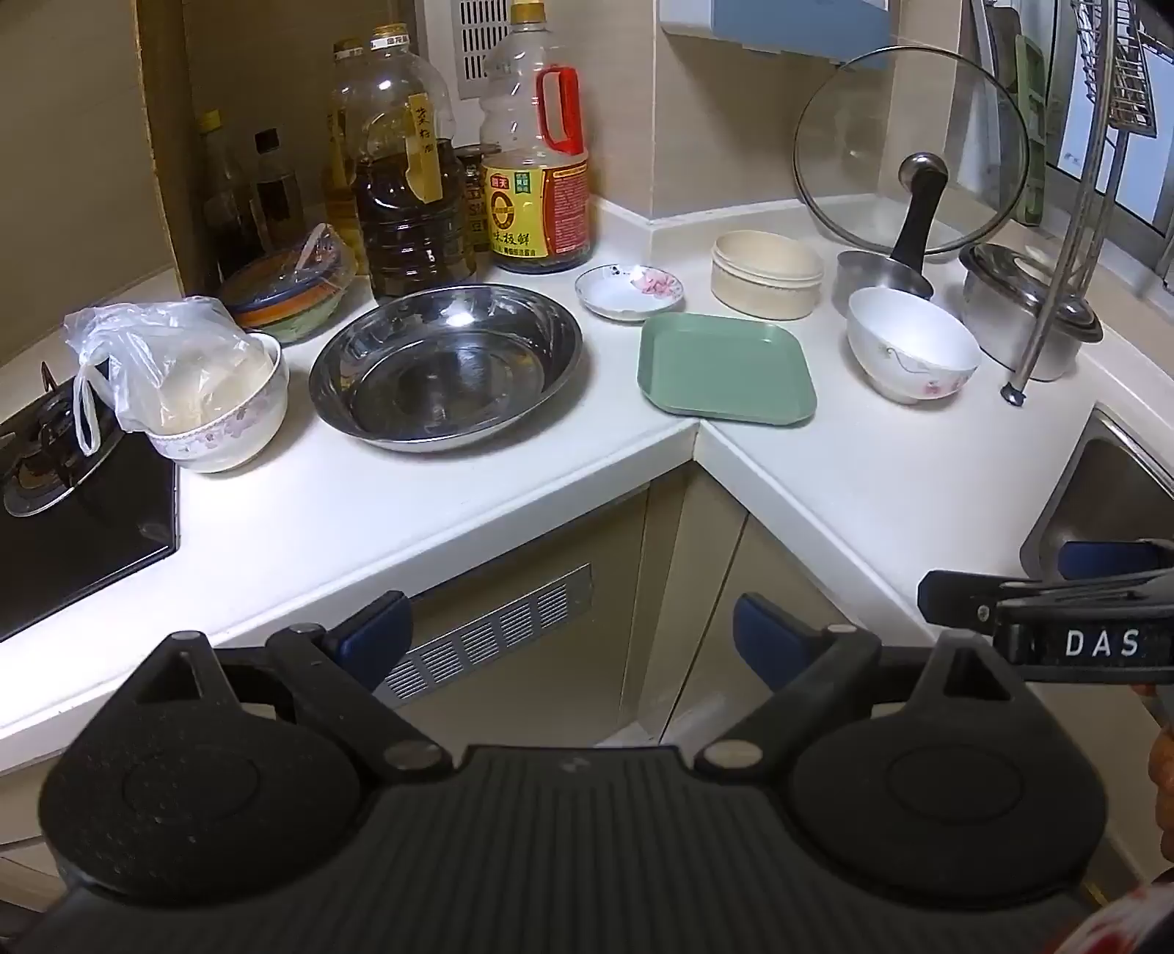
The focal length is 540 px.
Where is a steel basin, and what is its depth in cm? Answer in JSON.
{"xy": [445, 364], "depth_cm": 43.3}
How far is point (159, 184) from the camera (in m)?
0.28
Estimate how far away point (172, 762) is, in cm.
4.4
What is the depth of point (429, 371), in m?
0.43
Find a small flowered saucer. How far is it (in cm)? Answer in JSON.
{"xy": [629, 292], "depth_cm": 52.2}
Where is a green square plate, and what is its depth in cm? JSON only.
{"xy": [726, 369], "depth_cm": 42.3}
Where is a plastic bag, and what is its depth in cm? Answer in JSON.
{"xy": [213, 397], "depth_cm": 31.3}
